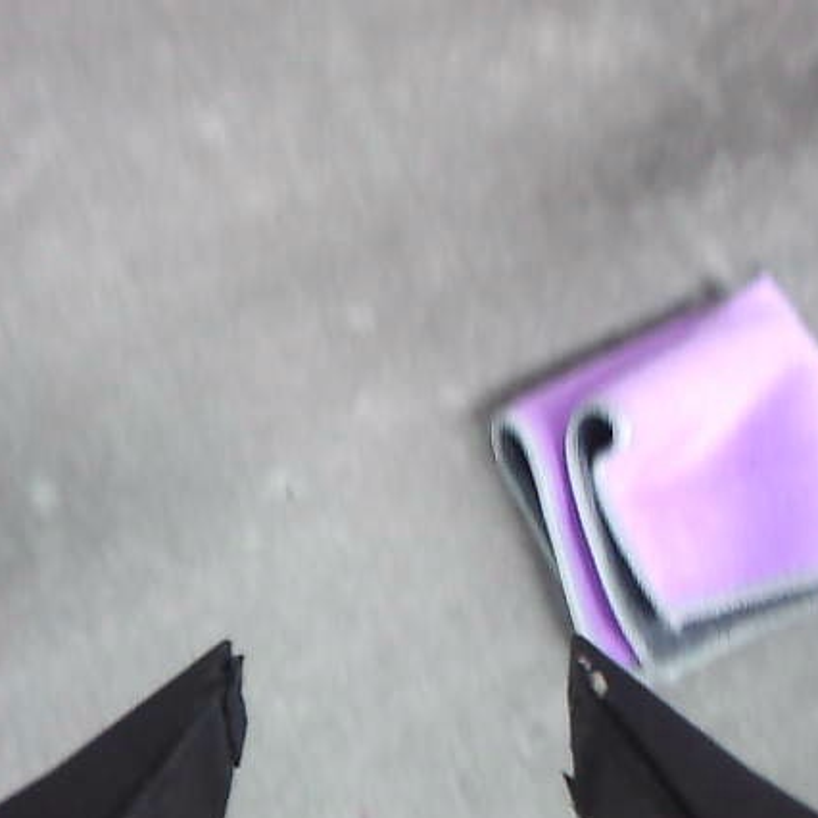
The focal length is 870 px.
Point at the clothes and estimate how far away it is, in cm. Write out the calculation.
Position in the image: (707, 469)
Opposite edges: (628, 340), (762, 625)
Size in the image = √((762 − 628)² + (625 − 340)²) = 315 px
True size ≈ 12.2 cm
Distance from the camera = focal length × true size / size in the image = 870 × 12.2 / 315 = 33.7 cm
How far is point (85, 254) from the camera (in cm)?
31.3
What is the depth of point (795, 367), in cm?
35.5
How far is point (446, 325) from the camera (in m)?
0.340
